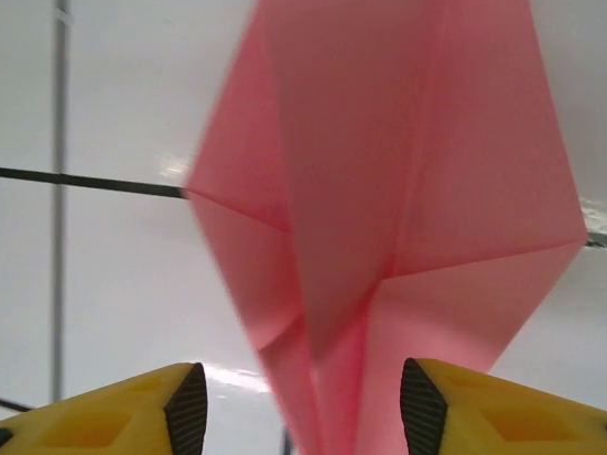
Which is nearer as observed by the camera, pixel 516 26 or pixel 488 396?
pixel 488 396

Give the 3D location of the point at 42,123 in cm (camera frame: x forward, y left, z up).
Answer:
(16.3, 10.0, 4.0)

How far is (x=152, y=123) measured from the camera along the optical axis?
151 mm

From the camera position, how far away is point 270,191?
139 millimetres

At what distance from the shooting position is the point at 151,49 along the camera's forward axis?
0.148m

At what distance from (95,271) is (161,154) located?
0.054 meters

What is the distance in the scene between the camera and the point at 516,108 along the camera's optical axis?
118 millimetres

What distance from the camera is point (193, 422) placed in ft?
0.280

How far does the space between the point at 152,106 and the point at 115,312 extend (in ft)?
0.258

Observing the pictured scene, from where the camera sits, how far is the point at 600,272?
0.399ft

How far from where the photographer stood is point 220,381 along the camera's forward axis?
15.6 centimetres

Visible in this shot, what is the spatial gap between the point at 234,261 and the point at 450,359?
0.074 m

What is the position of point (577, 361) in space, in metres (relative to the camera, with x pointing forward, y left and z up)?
(0.126, -0.079, -0.039)

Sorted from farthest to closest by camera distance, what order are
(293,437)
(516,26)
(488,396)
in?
(293,437), (516,26), (488,396)

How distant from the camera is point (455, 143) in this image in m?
0.122

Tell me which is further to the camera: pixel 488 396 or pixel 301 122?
pixel 301 122

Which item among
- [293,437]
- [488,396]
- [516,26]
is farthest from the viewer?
[293,437]

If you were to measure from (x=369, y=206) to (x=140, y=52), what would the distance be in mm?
96

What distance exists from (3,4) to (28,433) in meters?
0.169

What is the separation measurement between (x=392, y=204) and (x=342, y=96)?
1.39 inches

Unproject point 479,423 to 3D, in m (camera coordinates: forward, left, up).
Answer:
(0.065, -0.026, -0.029)

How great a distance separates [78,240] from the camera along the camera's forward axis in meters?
0.165
